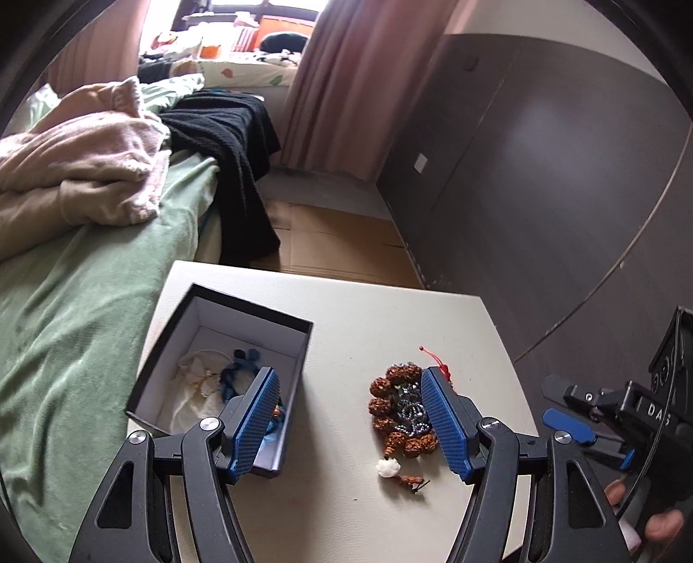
Depth comparison of the white table @ (368, 312) and the black jewelry box @ (243, 310): the farther is the white table.
Depth comparison of the black garment @ (230, 143) and pixel (296, 470): the farther is the black garment @ (230, 143).
Depth comparison of the dark wall panel @ (542, 195) and pixel (190, 105): the farther is pixel (190, 105).
